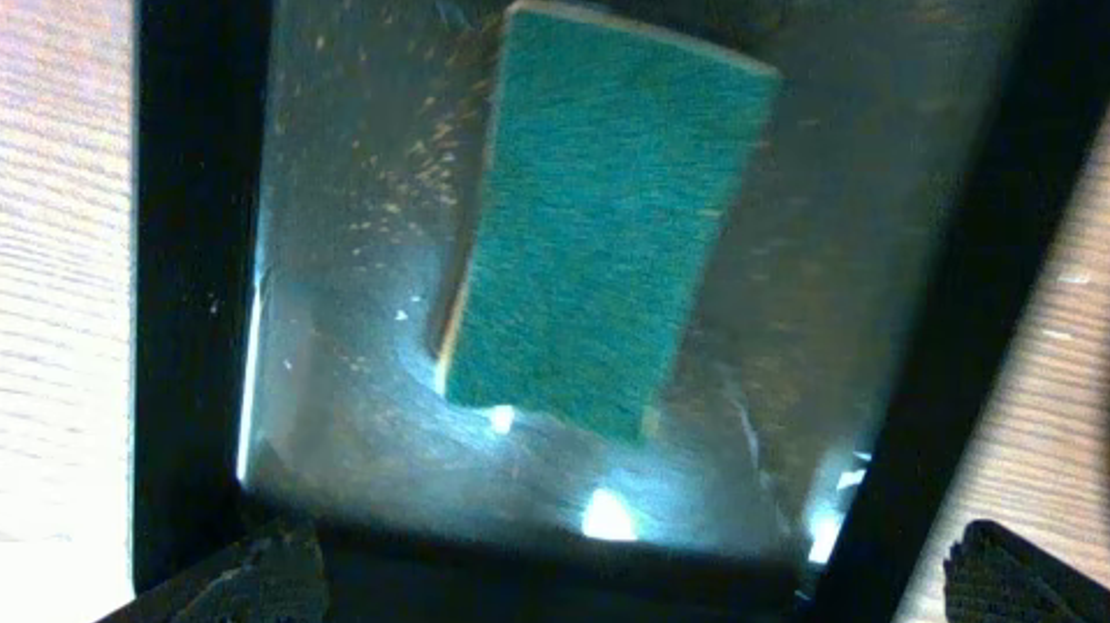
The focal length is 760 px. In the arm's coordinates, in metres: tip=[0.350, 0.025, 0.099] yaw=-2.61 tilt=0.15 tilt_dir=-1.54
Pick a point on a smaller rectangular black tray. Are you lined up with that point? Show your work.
Smaller rectangular black tray: pixel (979, 223)
Going straight down, the gripper lands at: (606, 335)
Offset right in the image ≈ 0.092 m
Offset up in the image ≈ 0.022 m
Image right, in the arm's axes = (cos(yaw), sin(yaw)) = (cos(-2.61), sin(-2.61)) = (-0.862, -0.507)
Image up, in the arm's axes = (-sin(yaw), cos(yaw)) = (0.507, -0.862)
Move = offset right * image right + offset up * image up = 0.092 * (-0.862, -0.507) + 0.022 * (0.507, -0.862) = (-0.068, -0.066) m
New position = tip + move = (0.350, 0.025) + (-0.068, -0.066) = (0.282, -0.041) m
Length of the move = sqrt((-0.068)^2 + (-0.066)^2) = 0.095 m
Lined up (within 0.02 m)? 0.095 >= 0.02, so no
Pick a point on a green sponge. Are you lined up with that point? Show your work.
Green sponge: pixel (601, 218)
Going straight down, the gripper lands at: (606, 335)
Offset right in the image ≈ -0.001 m
Offset up in the image ≈ 0.027 m
Image right, in the arm's axes = (cos(yaw), sin(yaw)) = (cos(-2.61), sin(-2.61)) = (-0.862, -0.507)
Image up, in the arm's axes = (-sin(yaw), cos(yaw)) = (0.507, -0.862)
Move = offset right * image right + offset up * image up = -0.001 * (-0.862, -0.507) + 0.027 * (0.507, -0.862) = (0.015, -0.023) m
New position = tip + move = (0.350, 0.025) + (0.015, -0.023) = (0.365, 0.002) m
Length of the move = sqrt(0.015^2 + (-0.023)^2) = 0.027 m
Lined up (within 0.02 m)? 0.027 >= 0.02, so no
